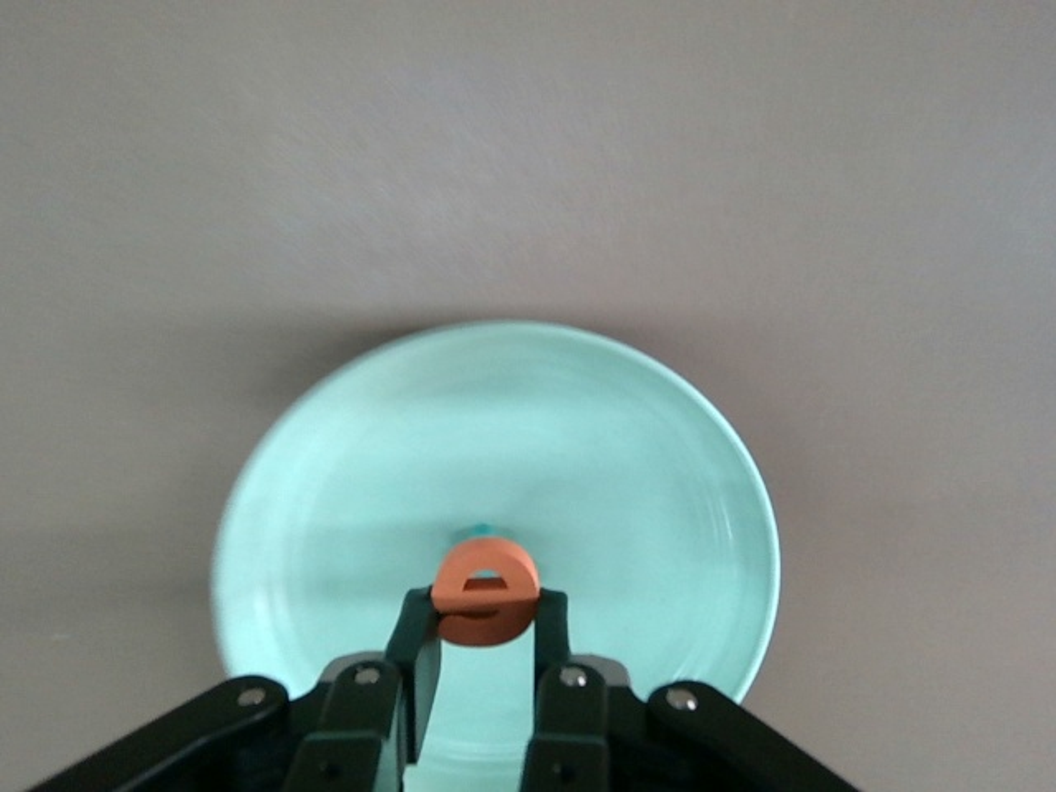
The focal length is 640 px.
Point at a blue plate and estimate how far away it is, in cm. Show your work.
Pixel: (545, 433)
Opposite edges: (228, 507), (771, 511)
Apparent size = √((771 − 228)² + (511 − 507)²) = 543 px
True size ≈ 18.6 cm
Depth = focal length × true size ÷ apparent size = 640 × 18.6 ÷ 543 = 21.9 cm
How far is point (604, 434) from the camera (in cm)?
23.6
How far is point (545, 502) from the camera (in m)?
0.241
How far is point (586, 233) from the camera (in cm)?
22.5
